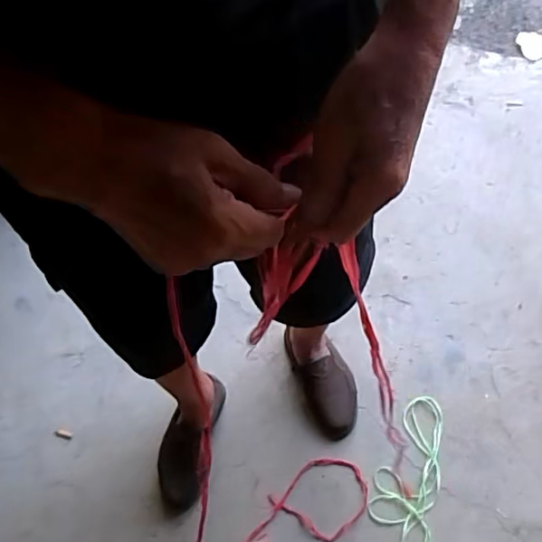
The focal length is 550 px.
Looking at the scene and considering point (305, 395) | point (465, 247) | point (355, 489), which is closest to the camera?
point (355, 489)

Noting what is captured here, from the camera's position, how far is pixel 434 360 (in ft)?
3.867

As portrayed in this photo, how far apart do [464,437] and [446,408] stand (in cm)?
7.2

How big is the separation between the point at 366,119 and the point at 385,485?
916 mm

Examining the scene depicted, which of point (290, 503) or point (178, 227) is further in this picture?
point (290, 503)

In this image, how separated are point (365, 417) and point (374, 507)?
0.619 ft

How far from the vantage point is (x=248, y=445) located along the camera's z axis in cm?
116.9

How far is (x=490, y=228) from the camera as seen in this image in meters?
1.351

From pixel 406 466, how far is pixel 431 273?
46.8 cm

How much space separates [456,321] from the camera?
1.227 metres

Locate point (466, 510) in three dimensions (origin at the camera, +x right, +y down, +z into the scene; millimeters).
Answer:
(399, 490, 1014)

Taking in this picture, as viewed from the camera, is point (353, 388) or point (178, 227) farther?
point (353, 388)

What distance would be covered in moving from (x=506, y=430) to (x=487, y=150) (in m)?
0.776

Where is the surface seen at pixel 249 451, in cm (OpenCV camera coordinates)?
(-4.4, 40.1, 116.1)

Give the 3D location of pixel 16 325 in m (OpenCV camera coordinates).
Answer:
(-0.598, 0.146, 1.388)

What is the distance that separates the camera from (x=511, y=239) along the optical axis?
1.330 m

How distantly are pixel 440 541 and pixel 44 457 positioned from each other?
0.876m

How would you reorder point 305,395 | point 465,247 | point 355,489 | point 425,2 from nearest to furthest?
1. point 425,2
2. point 355,489
3. point 305,395
4. point 465,247

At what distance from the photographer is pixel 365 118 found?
33.7cm

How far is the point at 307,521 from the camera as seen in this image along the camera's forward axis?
3.457ft

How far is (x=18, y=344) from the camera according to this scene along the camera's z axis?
1.364 m

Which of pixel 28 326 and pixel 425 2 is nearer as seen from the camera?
pixel 425 2

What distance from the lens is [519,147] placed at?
149.0 cm
